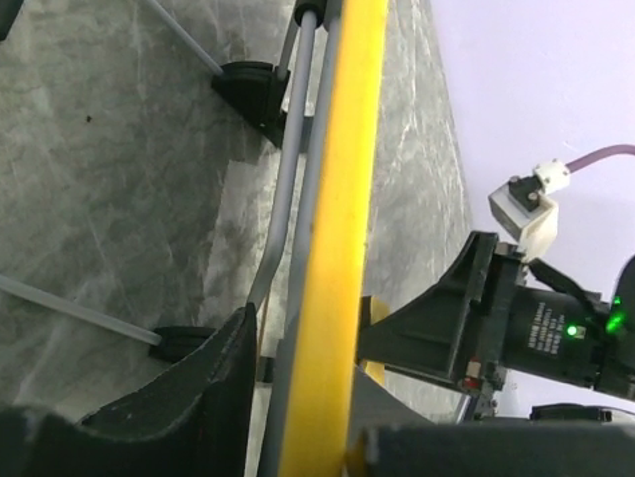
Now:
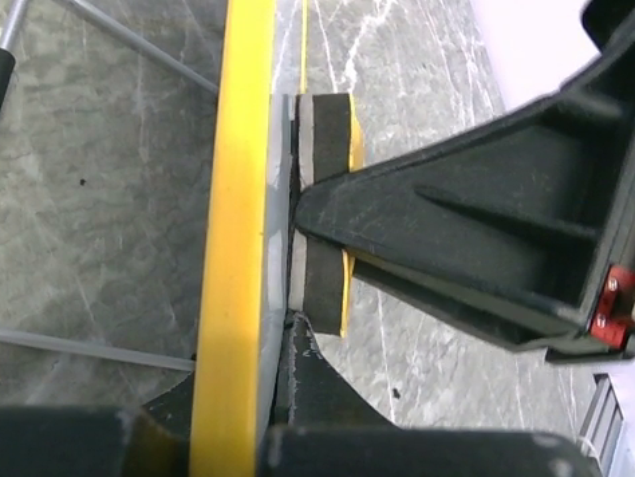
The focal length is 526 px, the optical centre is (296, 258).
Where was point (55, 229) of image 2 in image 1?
[67, 167]
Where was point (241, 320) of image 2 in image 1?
moved
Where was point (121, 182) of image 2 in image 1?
[122, 120]
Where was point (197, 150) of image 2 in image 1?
[188, 90]
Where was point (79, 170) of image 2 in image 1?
[85, 106]
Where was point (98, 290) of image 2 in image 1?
[107, 228]
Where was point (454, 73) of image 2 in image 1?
[402, 18]
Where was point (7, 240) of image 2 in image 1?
[25, 177]
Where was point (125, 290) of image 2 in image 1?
[129, 228]
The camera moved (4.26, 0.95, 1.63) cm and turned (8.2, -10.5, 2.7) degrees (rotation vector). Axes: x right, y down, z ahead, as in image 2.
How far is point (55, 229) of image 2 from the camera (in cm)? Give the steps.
Same point in image 1: (67, 167)
Lens distortion: small
Corrected for the turn = (67, 167) rotated by (-8.2, 10.5, -2.7) degrees = (175, 254)
Parallax in x = 175 - 55 = 120 px
Pixels from centre = 175 - 296 = -121 px
Depth = (focal length * move right - pixels from centre * move ahead) / parallax = (526 * 4.26 - (-121) * 1.63) / 120 = (2240.76 - (-197.23)) / 120 = 2437.99 / 120 = 20.3 cm
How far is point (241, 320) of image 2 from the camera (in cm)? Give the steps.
Same point in image 1: it moved, so can't triangulate
Depth by eye ~ 7.1 cm
